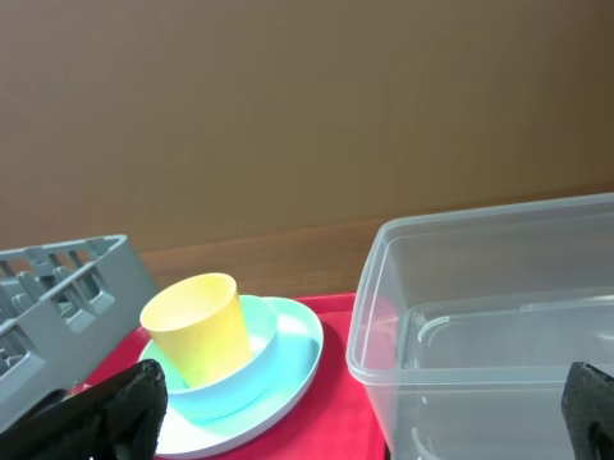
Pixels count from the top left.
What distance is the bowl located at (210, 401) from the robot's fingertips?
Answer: 25.3 cm, roughly.
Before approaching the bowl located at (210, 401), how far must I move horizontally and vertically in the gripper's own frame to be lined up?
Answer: It's 11.4 cm left and 16.9 cm down in the gripper's frame.
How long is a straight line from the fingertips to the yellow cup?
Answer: It's 24.0 cm.
